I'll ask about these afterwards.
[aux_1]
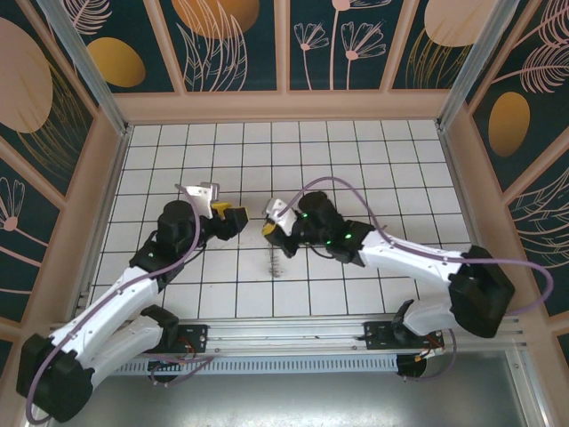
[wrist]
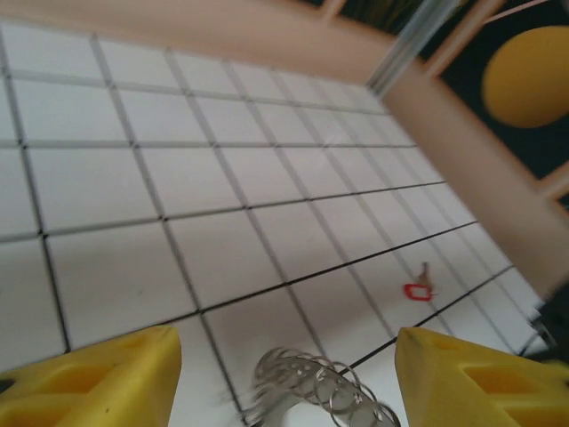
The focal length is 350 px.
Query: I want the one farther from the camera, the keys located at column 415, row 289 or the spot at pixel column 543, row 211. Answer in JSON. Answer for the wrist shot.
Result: {"result": "spot at pixel column 543, row 211"}
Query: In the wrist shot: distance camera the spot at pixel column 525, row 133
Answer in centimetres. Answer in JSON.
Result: {"result_cm": 66.6}
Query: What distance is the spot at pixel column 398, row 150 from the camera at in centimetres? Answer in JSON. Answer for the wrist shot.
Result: {"result_cm": 70.5}
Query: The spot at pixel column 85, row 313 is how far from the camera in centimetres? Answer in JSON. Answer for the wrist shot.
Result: {"result_cm": 26.2}
